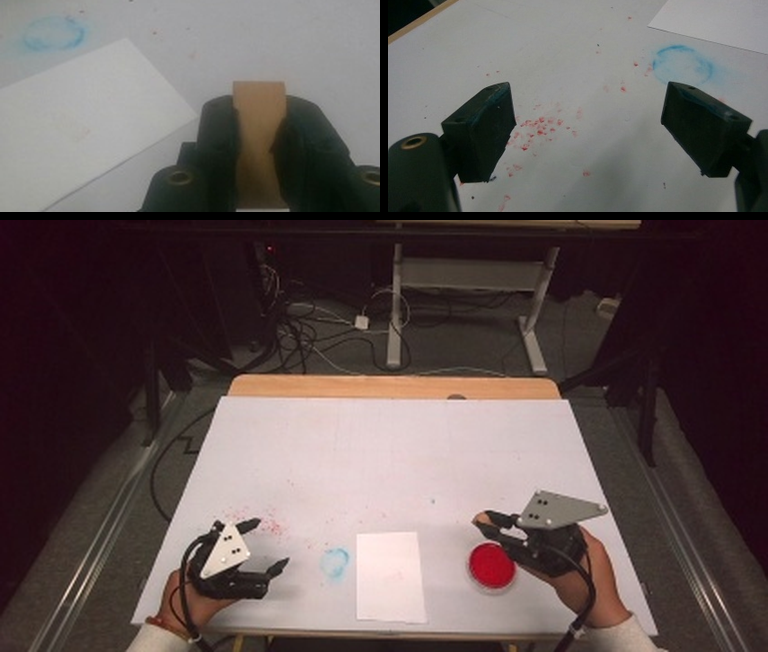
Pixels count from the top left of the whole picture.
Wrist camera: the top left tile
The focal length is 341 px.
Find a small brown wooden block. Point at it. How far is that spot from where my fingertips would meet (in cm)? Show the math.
Where the fingertips would meet: pixel (257, 135), depth ≈ 11.2 cm
Small brown wooden block: pixel (260, 139), depth ≈ 9.7 cm
Ahead = object depth − fingertip depth = 9.7 − 11.2 = -1.5 cm
Right of the fingertips ≈ 0.0 cm
Down from the fingertips ≈ 0.0 cm
Total distance = √(ahead² + right² + down²) = √((-1.5)² + 0.0² + 0.0²) = 1.5 cm
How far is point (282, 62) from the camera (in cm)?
31.1
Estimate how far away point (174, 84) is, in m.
0.278
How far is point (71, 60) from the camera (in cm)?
27.8
